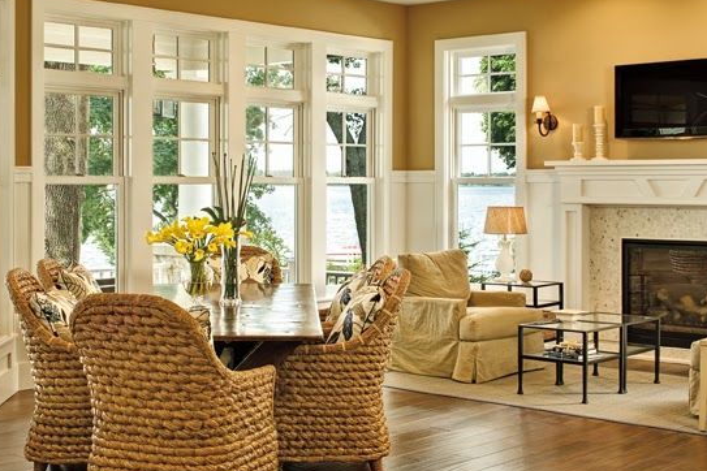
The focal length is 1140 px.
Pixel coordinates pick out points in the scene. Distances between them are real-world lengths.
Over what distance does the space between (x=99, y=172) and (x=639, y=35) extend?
161 inches

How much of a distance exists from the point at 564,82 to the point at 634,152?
32.0 inches

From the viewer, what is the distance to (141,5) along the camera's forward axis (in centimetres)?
785

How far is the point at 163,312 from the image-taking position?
12.3 ft

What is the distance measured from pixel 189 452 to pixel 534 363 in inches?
175

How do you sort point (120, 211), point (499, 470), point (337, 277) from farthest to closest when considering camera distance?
point (337, 277)
point (120, 211)
point (499, 470)

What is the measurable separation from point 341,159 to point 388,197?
1.84 ft

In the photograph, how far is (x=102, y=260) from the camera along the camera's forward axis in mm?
7823

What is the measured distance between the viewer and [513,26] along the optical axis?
9.24 meters

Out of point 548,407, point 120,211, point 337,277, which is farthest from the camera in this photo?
point 337,277

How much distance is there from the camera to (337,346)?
4.82 m

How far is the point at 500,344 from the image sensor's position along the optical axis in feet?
25.0

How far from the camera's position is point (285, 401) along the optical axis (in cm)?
481

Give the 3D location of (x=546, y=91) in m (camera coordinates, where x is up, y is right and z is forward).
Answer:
(1.14, 1.52, 9.09)

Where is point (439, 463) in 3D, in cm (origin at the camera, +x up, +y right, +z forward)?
(-106, 40, 529)

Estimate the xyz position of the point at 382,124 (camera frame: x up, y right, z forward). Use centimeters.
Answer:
(94, 24, 971)

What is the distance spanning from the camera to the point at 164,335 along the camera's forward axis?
380 centimetres

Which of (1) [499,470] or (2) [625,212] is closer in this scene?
(1) [499,470]

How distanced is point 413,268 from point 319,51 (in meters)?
2.12

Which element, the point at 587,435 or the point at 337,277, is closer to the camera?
the point at 587,435

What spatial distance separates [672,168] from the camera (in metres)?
8.29

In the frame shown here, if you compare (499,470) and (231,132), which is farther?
(231,132)

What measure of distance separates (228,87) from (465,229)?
2524 millimetres
